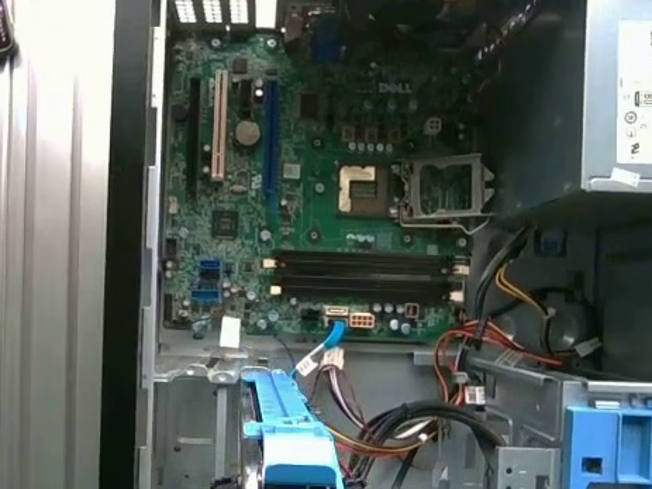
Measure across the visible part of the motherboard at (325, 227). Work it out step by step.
Physical size: about 22.4 cm
Endpoints: (323, 332), (330, 53)
Apparent size = sqrt((330 - 323)^2 + (332 - 53)^2) = 279 px
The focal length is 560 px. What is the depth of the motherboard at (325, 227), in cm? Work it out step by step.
Distance from the camera = focal length * physical size / apparent size = 560 * 22.4 / 279 = 45.0 cm
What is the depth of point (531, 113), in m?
0.37
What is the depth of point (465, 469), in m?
0.41
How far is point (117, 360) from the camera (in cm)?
29.6
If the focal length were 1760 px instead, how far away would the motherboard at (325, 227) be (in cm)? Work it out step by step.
Distance from the camera = focal length * physical size / apparent size = 1760 * 22.4 / 279 = 141.3 cm
